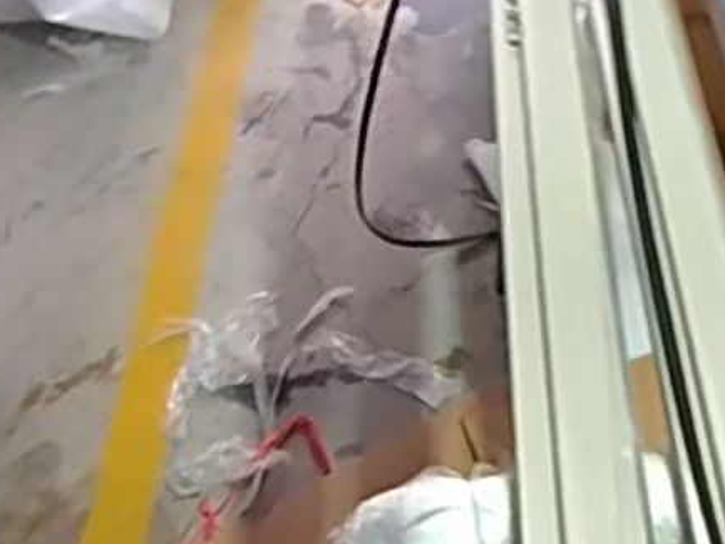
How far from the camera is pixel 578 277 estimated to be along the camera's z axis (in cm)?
95.2

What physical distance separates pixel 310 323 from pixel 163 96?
2.224 ft

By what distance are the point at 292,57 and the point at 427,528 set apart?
1802mm

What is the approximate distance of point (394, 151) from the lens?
2.241 metres

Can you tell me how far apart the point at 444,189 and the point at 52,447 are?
2.836ft

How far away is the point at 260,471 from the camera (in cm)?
183.2

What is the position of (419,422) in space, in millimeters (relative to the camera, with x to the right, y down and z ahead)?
(94, 242, 1845)

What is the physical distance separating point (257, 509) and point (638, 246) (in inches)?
38.95

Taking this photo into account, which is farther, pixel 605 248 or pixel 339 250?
pixel 339 250

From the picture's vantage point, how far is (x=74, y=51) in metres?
2.575

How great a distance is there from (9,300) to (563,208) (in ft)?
4.650

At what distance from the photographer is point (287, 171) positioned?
2253mm

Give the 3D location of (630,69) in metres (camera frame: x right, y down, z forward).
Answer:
(0.276, -0.209, 1.135)

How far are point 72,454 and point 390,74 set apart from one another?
3.409 ft

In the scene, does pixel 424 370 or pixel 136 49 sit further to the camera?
pixel 136 49

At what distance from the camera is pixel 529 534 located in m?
0.798

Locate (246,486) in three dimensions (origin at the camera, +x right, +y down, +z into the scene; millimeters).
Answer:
(-179, 335, 1817)

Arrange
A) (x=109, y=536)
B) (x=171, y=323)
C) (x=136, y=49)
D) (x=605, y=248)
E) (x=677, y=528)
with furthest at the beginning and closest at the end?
(x=136, y=49)
(x=171, y=323)
(x=109, y=536)
(x=605, y=248)
(x=677, y=528)

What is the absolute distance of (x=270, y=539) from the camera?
1755 millimetres

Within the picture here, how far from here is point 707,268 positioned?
3.147 feet

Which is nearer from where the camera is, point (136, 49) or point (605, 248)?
point (605, 248)

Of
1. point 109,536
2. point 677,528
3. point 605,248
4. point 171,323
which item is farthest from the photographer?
point 171,323

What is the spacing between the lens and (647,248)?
978mm
